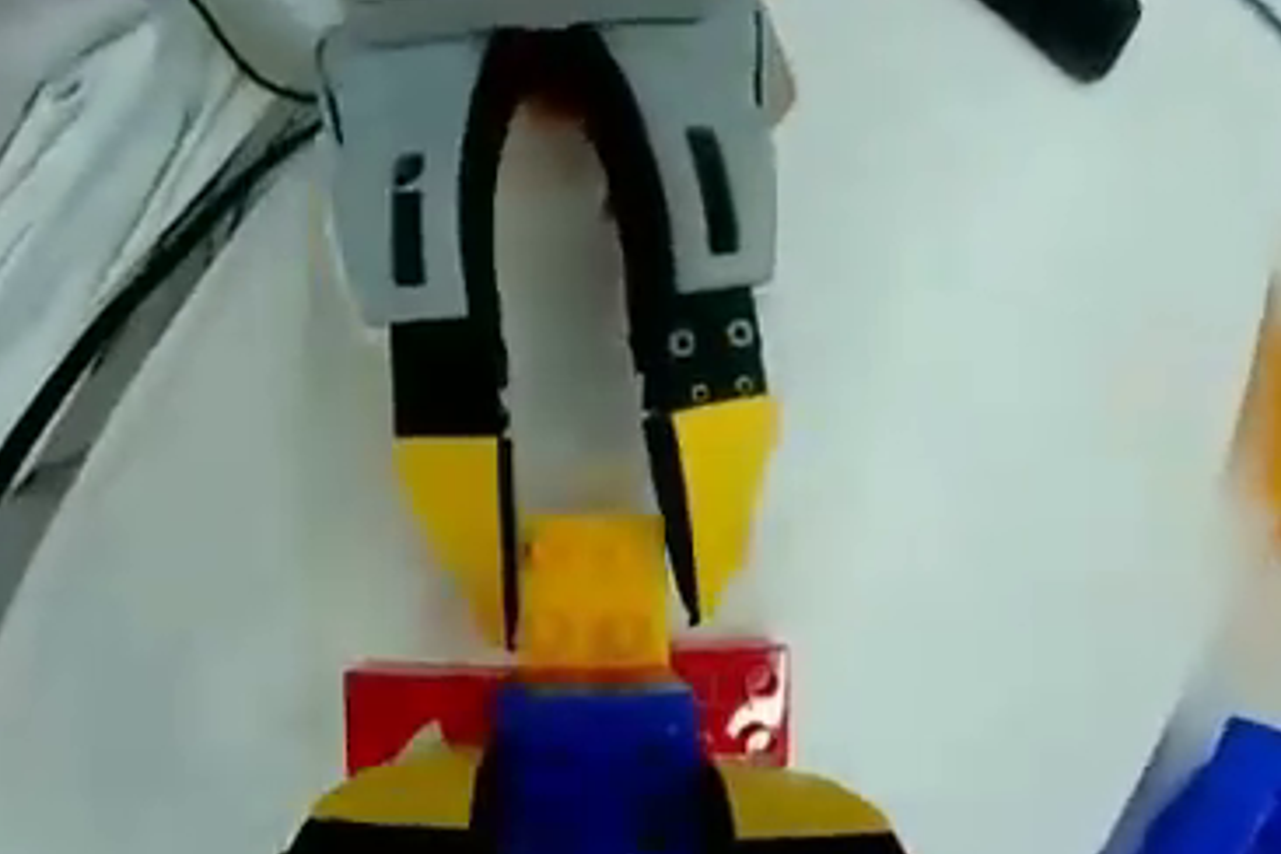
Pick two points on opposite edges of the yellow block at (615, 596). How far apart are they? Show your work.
Real size ≈ 3.0 cm
Opposite edges: (523, 596), (666, 596)
Apparent size = 666 − 523 = 143 px
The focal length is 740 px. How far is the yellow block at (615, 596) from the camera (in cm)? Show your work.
Depth = focal length × real size / apparent size = 740 × 3.0 / 143 = 15.5 cm
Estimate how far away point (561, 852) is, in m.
0.100
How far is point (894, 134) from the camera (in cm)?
22.1
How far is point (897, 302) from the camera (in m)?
0.209
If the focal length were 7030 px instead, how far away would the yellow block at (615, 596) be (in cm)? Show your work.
Depth = focal length × real size / apparent size = 7030 × 3.0 / 143 = 147.5 cm
